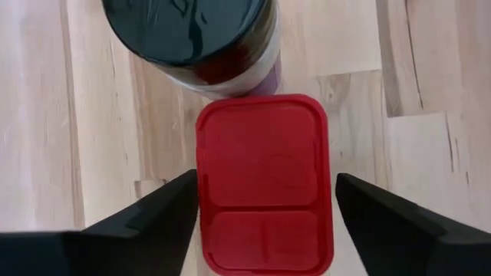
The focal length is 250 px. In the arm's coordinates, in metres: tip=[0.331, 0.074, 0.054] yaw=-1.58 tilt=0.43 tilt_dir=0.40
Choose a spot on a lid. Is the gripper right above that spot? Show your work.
Lid: at (265, 179)
Where the gripper would land: (270, 182)
Gap right in the image ≈ 0.000 m
Gap up in the image ≈ 0.004 m
Image right, in the arm's axes = (cos(yaw), sin(yaw)) = (cos(-1.58), sin(-1.58)) = (-0.009, -1.000)
Image up, in the arm's axes = (-sin(yaw), cos(yaw)) = (1.000, -0.009)
Move = gap right · image right + gap up · image up = 0.000 · (-0.009, -1.000) + 0.004 · (1.000, -0.009) = (0.004, 0.000) m
New position = tip + move = (0.331, 0.074) + (0.004, 0.000) = (0.335, 0.074) m
Distance to move = √(0.004² + 0.000²) = 0.004 m
Lined up (within 0.02 m)? 0.004 < 0.02, so yes
